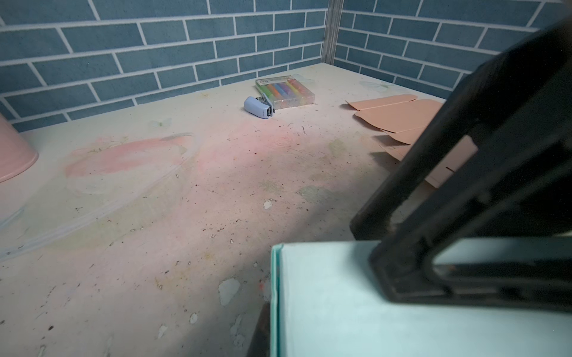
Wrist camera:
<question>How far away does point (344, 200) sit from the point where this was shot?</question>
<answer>25.4cm</answer>
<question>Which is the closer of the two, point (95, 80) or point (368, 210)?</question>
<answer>point (368, 210)</answer>
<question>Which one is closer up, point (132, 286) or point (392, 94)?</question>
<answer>point (132, 286)</answer>
